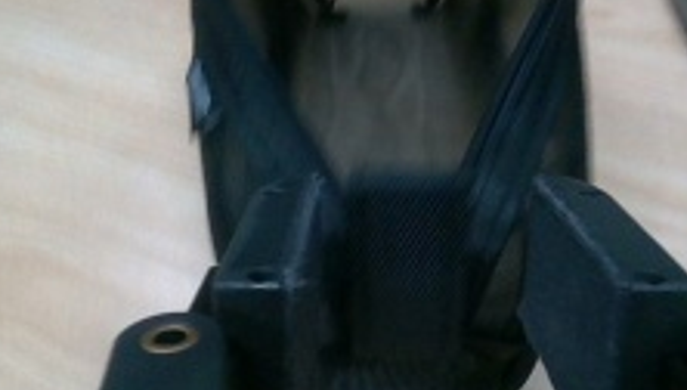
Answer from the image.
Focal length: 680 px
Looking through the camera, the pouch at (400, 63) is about 26.9 centimetres away.
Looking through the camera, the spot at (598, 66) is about 26.5 centimetres away.
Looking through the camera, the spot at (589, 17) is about 29.4 centimetres away.
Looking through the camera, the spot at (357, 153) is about 22.9 centimetres away.
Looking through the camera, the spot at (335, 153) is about 23.0 centimetres away.
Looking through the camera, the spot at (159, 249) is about 20.3 centimetres away.
